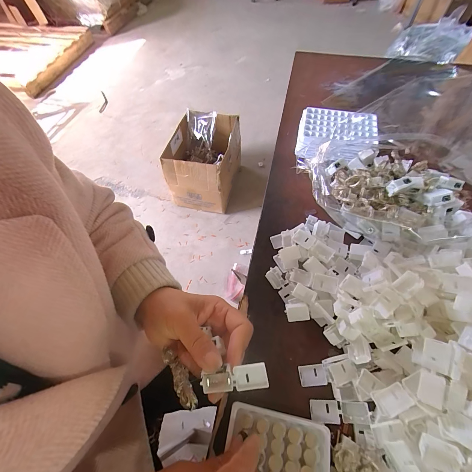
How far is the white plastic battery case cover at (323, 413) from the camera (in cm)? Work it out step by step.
Endpoints: (310, 412), (339, 412)
Physical size ≈ 3.0 cm
Size in pixels = 339 − 310 = 29 px
Focal length ≈ 240 px
Depth = focal length × physical size ÷ size in pixels = 240 × 3.0 ÷ 29 = 24.8 cm
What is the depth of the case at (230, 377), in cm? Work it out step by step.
Endpoints: (200, 382), (267, 376)
Physical size ≈ 5.8 cm
Size in pixels = √((267 − 200)² + (382 − 376)²) = 67 px
Depth = focal length × physical size ÷ size in pixels = 240 × 5.8 ÷ 67 = 20.8 cm
